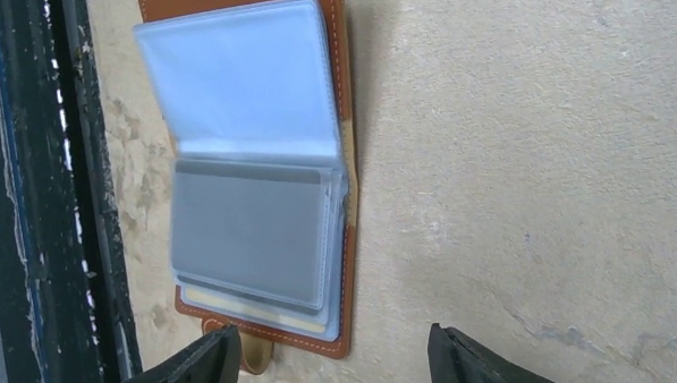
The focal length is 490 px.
the spot at pixel (507,318) camera range ... 6.7 inches.
closer one (the spot at pixel (660,52), the spot at pixel (467,168)) ... The spot at pixel (660,52).
viewer distance to the spot at pixel (384,289) ... 7.7 inches.
distance the spot at pixel (384,289) to the spot at pixel (625,312) ... 3.3 inches.
lens-to-spot at pixel (625,312) distance ... 6.0 inches.
which nearer the spot at pixel (93,129) or the spot at pixel (448,88) ... The spot at pixel (448,88).
